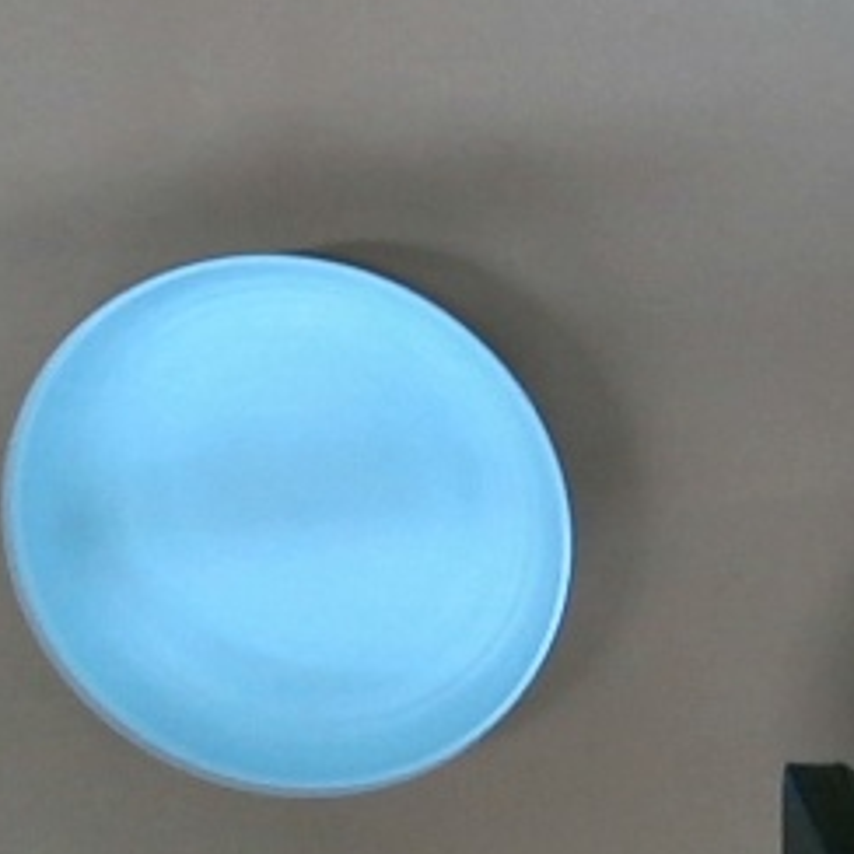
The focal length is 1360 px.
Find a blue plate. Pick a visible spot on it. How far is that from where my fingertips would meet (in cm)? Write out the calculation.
Where the fingertips would meet: pixel (385, 792), depth ≈ 16.4 cm
Blue plate: pixel (288, 519), depth ≈ 49.1 cm
Forward = object depth - fingertip depth = 49.1 - 16.4 = 32.7 cm
Right of the fingertips ≈ -5.6 cm
Down from the fingertips ≈ 2.0 cm
Distance = √(forward² + right² + down²) = √(32.7² + (-5.6)² + 2.0²) = 33.2 cm
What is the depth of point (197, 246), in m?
0.48
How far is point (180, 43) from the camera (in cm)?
46.3
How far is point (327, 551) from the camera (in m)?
0.49
